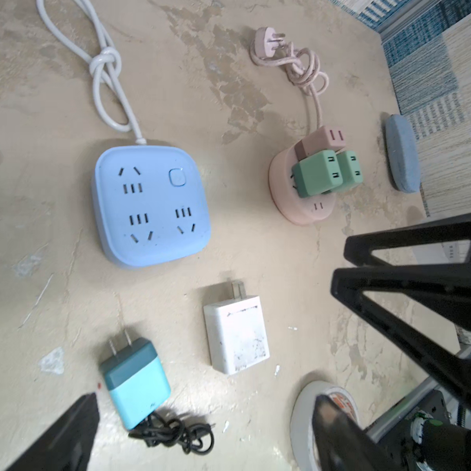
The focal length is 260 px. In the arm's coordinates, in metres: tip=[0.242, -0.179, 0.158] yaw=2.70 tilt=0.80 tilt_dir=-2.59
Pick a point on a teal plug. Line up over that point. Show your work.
Teal plug: at (138, 386)
Where the gripper would land: (114, 323)
Offset right in the picture ≈ 0.013 m
Offset up in the picture ≈ -0.040 m
Picture right, in the arm's axes = (cos(yaw), sin(yaw)) = (cos(2.70), sin(2.70)) = (-0.904, 0.427)
Picture up, in the arm's axes = (-sin(yaw), cos(yaw)) = (-0.427, -0.904)
Move = offset right × picture right + offset up × picture up = 0.013 × (-0.904, 0.427) + (-0.040) × (-0.427, -0.904) = (0.005, 0.042) m
New position = tip + move = (0.242, -0.179) + (0.005, 0.042) = (0.247, -0.137) m
Distance to move = √(0.005² + 0.042²) = 0.042 m
Lined up before moving (within 0.02 m)? 0.042 ≥ 0.02, so no
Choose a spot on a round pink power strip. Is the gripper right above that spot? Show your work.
Round pink power strip: at (303, 211)
Where the gripper would land: (114, 323)
Offset right in the picture ≈ 0.215 m
Offset up in the picture ≈ 0.111 m
Picture right, in the arm's axes = (cos(yaw), sin(yaw)) = (cos(2.70), sin(2.70)) = (-0.904, 0.427)
Picture up, in the arm's axes = (-sin(yaw), cos(yaw)) = (-0.427, -0.904)
Move = offset right × picture right + offset up × picture up = 0.215 × (-0.904, 0.427) + 0.111 × (-0.427, -0.904) = (-0.242, -0.009) m
New position = tip + move = (0.242, -0.179) + (-0.242, -0.009) = (0.000, -0.188) m
Distance to move = √((-0.242)² + (-0.009)²) = 0.242 m
Lined up (within 0.02 m)? 0.242 ≥ 0.02, so no
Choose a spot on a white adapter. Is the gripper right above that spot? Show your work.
White adapter: at (235, 326)
Where the gripper would land: (114, 323)
Offset right in the picture ≈ 0.100 m
Offset up in the picture ≈ -0.007 m
Picture right, in the arm's axes = (cos(yaw), sin(yaw)) = (cos(2.70), sin(2.70)) = (-0.904, 0.427)
Picture up, in the arm's axes = (-sin(yaw), cos(yaw)) = (-0.427, -0.904)
Move = offset right × picture right + offset up × picture up = 0.100 × (-0.904, 0.427) + (-0.007) × (-0.427, -0.904) = (-0.087, 0.049) m
New position = tip + move = (0.242, -0.179) + (-0.087, 0.049) = (0.155, -0.130) m
Distance to move = √((-0.087)² + 0.049²) = 0.100 m
Lined up (within 0.02 m)? 0.100 ≥ 0.02, so no
